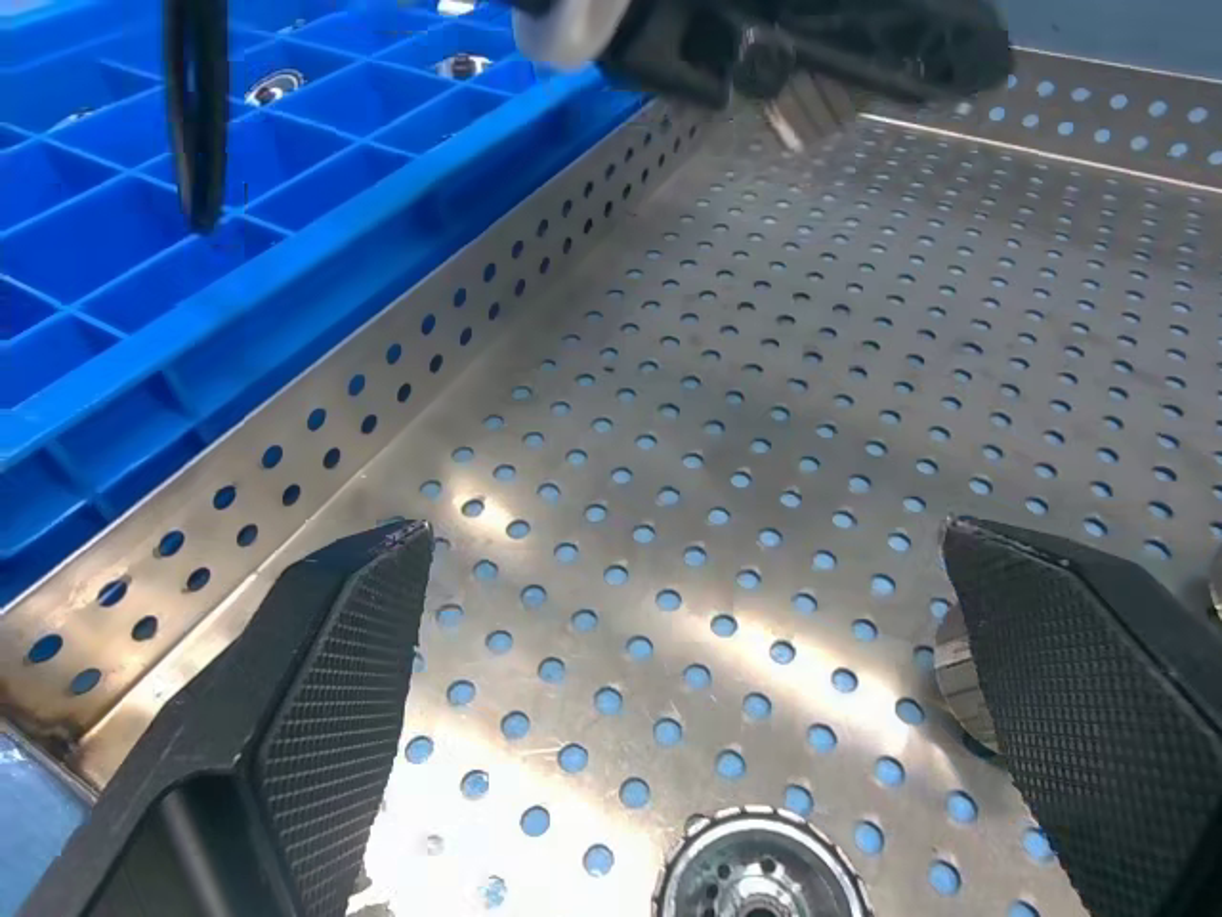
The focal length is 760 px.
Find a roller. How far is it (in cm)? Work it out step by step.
Location: (755, 885)
Edges: (667, 862), (848, 862)
Apparent size = 848 − 667 = 181 px
True size ≈ 3.2 cm
Depth = focal length × true size ÷ apparent size = 760 × 3.2 ÷ 181 = 13.4 cm
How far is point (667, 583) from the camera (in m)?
0.20
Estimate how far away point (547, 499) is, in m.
0.23
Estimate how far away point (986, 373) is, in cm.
26.3
